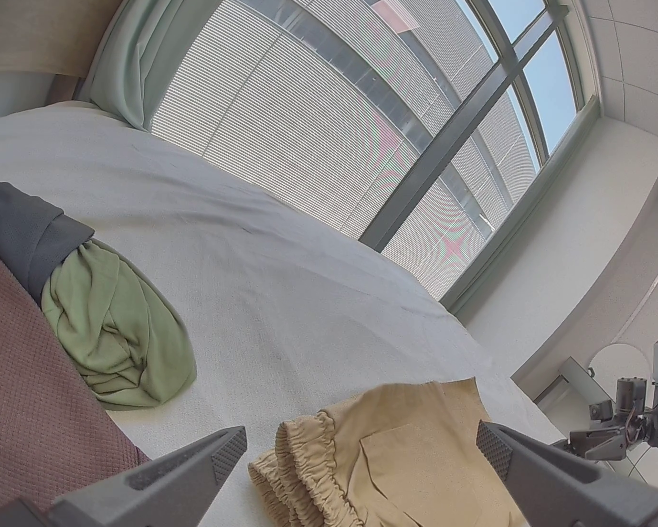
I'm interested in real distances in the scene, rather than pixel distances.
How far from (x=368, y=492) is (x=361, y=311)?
37.9 cm

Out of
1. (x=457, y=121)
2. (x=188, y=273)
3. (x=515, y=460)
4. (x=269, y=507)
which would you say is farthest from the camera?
(x=457, y=121)

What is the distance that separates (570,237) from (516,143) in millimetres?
849

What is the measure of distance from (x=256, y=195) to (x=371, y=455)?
834 millimetres

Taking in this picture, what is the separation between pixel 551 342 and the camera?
149.4 cm

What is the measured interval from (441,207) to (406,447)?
62.76 inches

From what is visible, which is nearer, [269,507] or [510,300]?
[269,507]

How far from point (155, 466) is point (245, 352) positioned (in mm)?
194

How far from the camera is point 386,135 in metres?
1.252

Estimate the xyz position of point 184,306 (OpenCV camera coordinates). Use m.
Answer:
(-0.149, 0.039, 0.234)

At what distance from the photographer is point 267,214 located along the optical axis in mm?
706

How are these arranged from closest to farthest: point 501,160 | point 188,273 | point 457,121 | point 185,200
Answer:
point 188,273, point 185,200, point 457,121, point 501,160

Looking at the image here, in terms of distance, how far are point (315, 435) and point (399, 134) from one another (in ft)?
4.798

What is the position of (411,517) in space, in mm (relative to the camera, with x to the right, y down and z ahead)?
(56, 180, 113)

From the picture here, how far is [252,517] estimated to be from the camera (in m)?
0.103

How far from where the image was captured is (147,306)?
0.167m

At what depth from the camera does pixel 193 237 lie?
350mm

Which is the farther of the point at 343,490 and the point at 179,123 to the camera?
the point at 179,123

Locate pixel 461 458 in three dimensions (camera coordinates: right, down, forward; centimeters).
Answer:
(17.2, 25.3, 23.2)

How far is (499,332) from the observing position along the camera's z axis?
166.1 cm

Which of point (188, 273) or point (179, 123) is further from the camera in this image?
point (179, 123)

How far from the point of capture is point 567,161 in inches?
60.06

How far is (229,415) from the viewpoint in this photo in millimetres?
164
